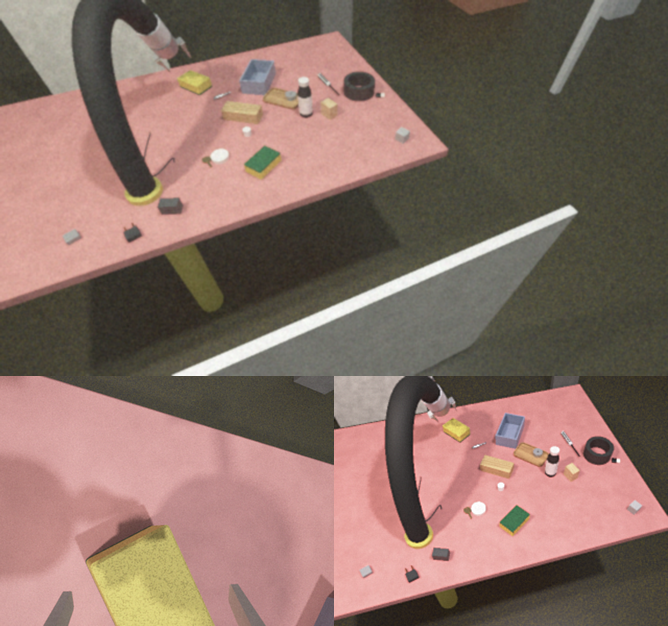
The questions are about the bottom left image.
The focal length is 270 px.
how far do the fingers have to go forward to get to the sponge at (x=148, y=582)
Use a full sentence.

The forward distance from the fingertips along the tool axis to the sponge at (x=148, y=582) is 4.5 cm.

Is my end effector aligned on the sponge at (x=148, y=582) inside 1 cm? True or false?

false

